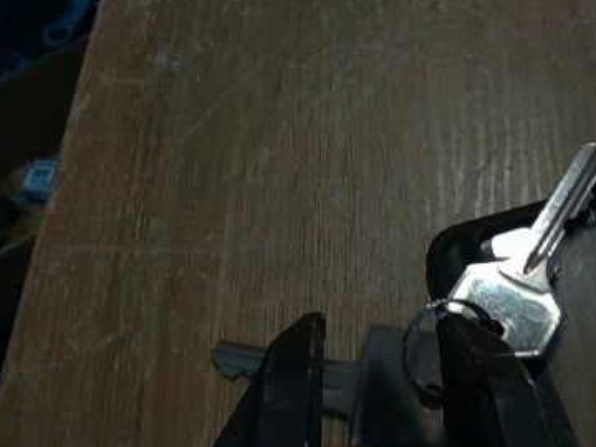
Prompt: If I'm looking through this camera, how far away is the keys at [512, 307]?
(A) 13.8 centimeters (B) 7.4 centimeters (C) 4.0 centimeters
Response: A

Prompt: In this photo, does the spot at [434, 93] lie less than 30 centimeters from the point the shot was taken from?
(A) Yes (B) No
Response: A

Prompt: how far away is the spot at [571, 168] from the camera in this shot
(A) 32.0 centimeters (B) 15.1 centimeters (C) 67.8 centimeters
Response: B

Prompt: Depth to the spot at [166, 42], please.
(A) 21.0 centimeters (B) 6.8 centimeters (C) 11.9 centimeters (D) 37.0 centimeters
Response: A

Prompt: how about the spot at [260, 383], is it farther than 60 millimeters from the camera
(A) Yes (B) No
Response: A

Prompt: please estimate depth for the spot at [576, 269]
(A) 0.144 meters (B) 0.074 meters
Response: A

